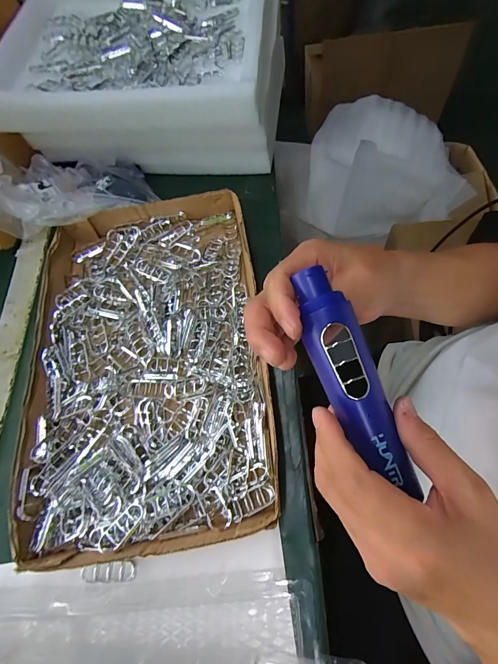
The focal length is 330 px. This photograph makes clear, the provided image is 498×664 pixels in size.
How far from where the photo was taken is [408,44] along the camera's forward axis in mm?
1197

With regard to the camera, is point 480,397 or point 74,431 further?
point 74,431

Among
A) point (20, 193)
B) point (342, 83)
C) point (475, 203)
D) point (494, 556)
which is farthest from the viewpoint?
point (342, 83)

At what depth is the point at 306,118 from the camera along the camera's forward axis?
5.520 feet

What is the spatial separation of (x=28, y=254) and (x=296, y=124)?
5.292 feet

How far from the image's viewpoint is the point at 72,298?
0.471 meters

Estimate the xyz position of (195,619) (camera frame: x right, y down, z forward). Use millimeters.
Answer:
(-47, 269, 302)

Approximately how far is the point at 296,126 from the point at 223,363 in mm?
1730

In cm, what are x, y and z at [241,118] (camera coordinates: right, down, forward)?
(-0.4, -27.8, 44.7)

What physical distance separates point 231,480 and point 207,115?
44.7 cm

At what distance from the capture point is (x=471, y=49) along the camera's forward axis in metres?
1.092

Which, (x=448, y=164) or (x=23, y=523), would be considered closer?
(x=23, y=523)

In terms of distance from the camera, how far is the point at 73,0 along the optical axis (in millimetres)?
564

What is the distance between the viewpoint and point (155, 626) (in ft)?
1.009

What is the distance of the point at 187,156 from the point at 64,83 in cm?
16.6

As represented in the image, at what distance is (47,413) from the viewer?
39.7cm

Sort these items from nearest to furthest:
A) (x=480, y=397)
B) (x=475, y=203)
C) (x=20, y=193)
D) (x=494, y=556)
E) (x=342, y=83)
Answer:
1. (x=494, y=556)
2. (x=480, y=397)
3. (x=20, y=193)
4. (x=475, y=203)
5. (x=342, y=83)

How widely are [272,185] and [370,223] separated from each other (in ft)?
1.213

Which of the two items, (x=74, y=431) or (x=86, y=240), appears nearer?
(x=74, y=431)

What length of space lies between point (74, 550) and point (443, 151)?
4.056ft

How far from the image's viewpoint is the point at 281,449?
36.1 cm

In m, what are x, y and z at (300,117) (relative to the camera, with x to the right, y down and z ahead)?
(0.282, -1.093, 1.710)

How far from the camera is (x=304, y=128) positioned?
1725 mm
